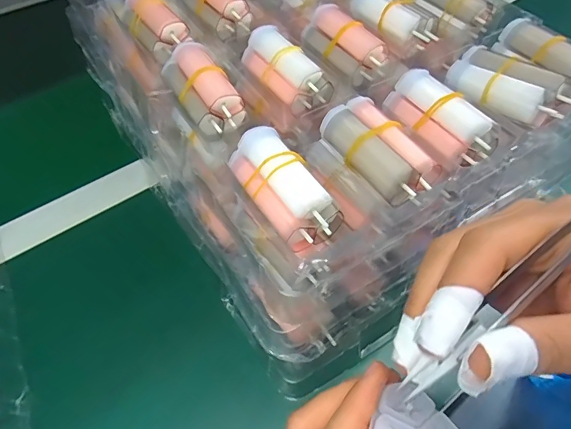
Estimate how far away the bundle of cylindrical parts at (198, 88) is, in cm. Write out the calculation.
Endpoints: (176, 46), (231, 131)
True size ≈ 6.4 cm
Apparent size = √((231 − 176)² + (131 − 46)²) = 101 px
Focal length ≈ 410 px
Depth = focal length × true size / apparent size = 410 × 6.4 / 101 = 26.0 cm
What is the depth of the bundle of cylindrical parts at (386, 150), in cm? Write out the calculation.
Endpoints: (339, 105), (429, 188)
True size ≈ 6.8 cm
Apparent size = √((429 − 339)² + (188 − 105)²) = 122 px
Depth = focal length × true size / apparent size = 410 × 6.8 / 122 = 22.9 cm
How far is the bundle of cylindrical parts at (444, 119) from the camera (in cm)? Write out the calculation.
Endpoints: (399, 78), (490, 150)
True size ≈ 6.8 cm
Apparent size = √((490 − 399)² + (150 − 78)²) = 116 px
Depth = focal length × true size / apparent size = 410 × 6.8 / 116 = 24.0 cm
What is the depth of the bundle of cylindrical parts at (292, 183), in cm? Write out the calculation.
Endpoints: (243, 134), (326, 244)
True size ≈ 7.2 cm
Apparent size = √((326 − 243)² + (244 − 134)²) = 138 px
Depth = focal length × true size / apparent size = 410 × 7.2 / 138 = 21.4 cm
